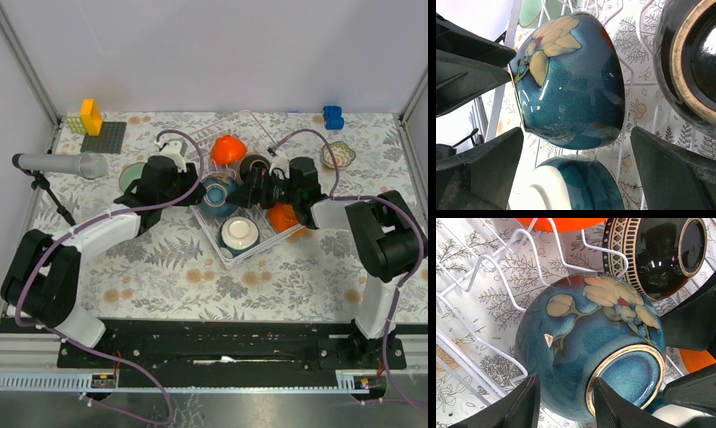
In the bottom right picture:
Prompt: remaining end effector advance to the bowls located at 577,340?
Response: Roughly 19mm ahead of the tips.

